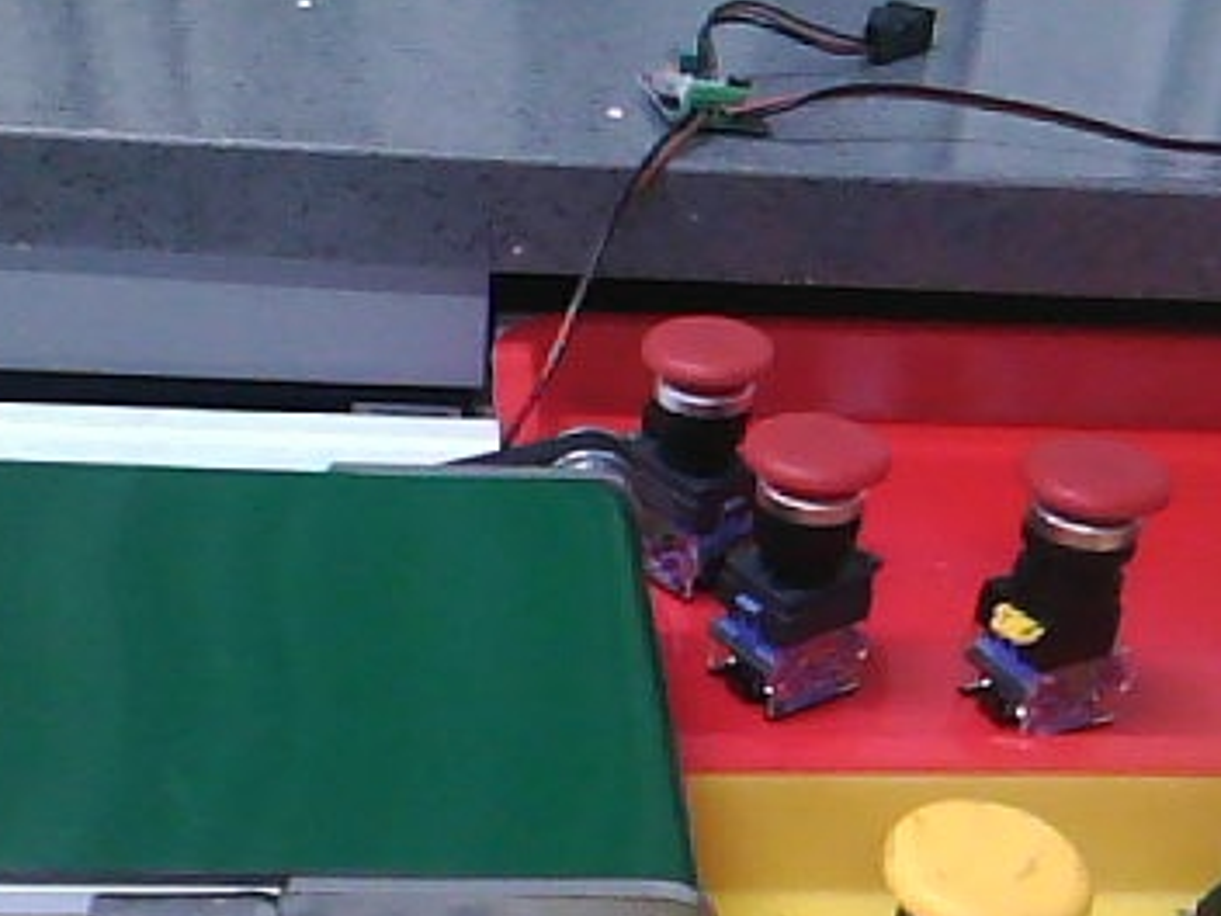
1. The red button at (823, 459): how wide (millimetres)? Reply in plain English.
Around 36 mm, I'd say.
